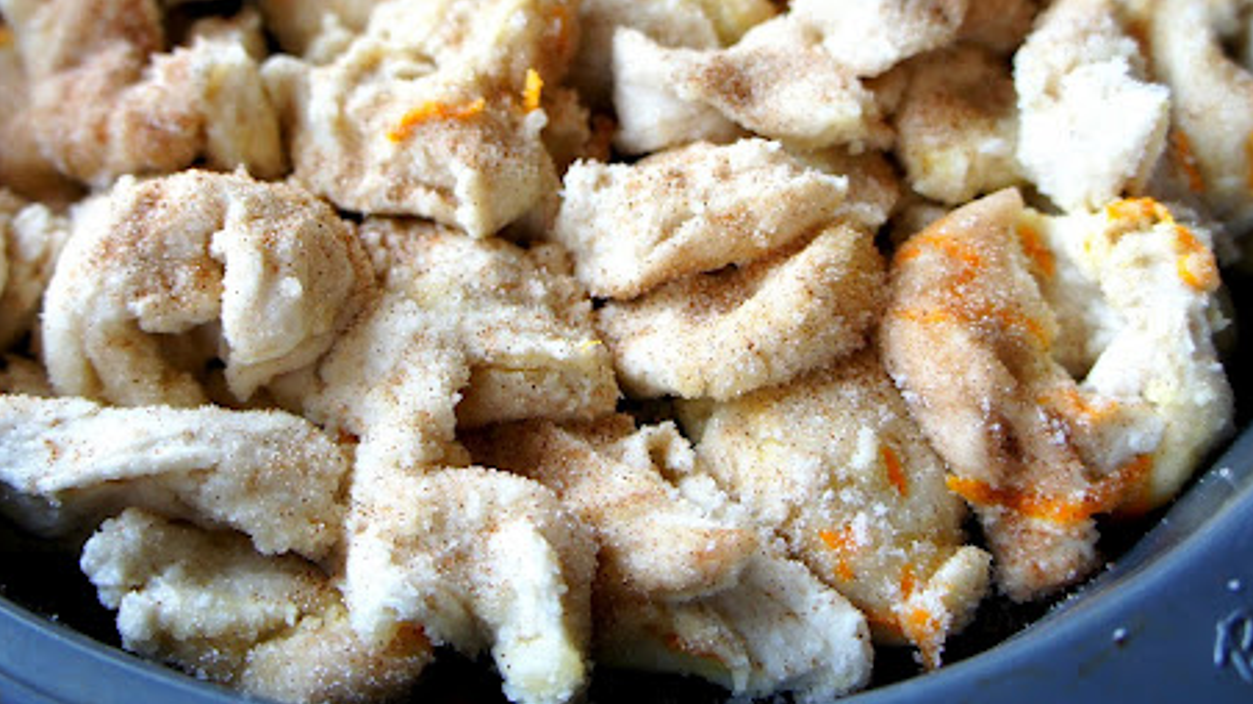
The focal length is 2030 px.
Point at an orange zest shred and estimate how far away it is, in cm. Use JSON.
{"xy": [1057, 503], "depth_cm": 23.7}
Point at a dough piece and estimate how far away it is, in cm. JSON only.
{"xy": [123, 464], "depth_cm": 23.0}
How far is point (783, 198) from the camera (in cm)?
24.9
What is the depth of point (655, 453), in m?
0.245
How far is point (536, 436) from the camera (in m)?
0.246
